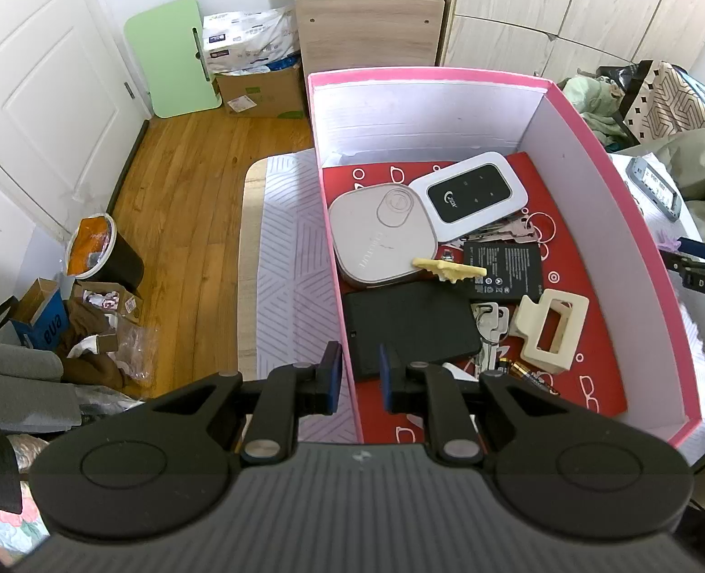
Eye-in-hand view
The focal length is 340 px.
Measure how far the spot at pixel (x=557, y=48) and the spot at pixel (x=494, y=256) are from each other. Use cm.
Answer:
Approximately 112.9 cm.
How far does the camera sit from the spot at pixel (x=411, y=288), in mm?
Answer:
Approximately 234 mm.
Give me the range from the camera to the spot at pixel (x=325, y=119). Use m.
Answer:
Approximately 0.244 m.
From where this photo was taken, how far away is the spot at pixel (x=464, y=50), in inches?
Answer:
Approximately 34.5 in.
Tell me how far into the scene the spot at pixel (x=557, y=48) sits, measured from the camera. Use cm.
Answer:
Approximately 79.4 cm.
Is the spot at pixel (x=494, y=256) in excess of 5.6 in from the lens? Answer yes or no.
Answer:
Yes.
